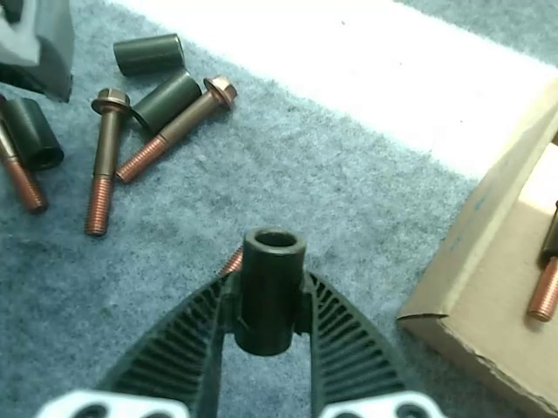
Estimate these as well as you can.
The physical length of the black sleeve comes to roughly 1.5 inches.
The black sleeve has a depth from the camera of 4.4 inches.
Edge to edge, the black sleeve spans 0.7 inches.
